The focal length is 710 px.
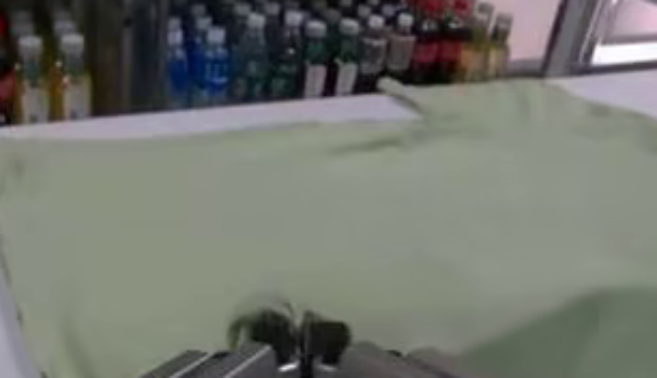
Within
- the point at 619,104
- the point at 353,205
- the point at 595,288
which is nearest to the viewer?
the point at 595,288

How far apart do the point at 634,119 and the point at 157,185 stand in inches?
16.62

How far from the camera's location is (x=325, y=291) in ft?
1.258

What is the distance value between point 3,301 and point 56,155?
13.7 cm

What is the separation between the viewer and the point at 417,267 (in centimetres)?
41.5

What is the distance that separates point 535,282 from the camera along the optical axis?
16.38 inches

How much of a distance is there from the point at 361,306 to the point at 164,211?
0.131 meters

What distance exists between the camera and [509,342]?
14.41 inches

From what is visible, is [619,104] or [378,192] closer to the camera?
[378,192]

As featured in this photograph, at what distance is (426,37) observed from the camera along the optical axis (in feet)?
5.029

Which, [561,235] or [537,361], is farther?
[561,235]

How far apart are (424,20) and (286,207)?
1165mm

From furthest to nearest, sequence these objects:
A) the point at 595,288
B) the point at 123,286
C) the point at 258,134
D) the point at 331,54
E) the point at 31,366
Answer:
1. the point at 331,54
2. the point at 258,134
3. the point at 595,288
4. the point at 123,286
5. the point at 31,366

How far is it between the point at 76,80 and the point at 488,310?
38.40 inches

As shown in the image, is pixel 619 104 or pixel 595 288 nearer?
pixel 595 288

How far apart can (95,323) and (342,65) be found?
117.6 cm

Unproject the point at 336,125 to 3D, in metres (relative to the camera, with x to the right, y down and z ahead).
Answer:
(0.004, -0.049, 0.547)

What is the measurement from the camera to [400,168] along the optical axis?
0.511 m

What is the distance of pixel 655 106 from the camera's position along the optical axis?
2.320ft

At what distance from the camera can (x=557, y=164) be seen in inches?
22.08

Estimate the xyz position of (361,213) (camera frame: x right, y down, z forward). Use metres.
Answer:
(0.020, 0.015, 0.455)

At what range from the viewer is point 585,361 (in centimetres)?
36.1

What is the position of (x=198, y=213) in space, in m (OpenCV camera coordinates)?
(-0.079, 0.015, 0.422)
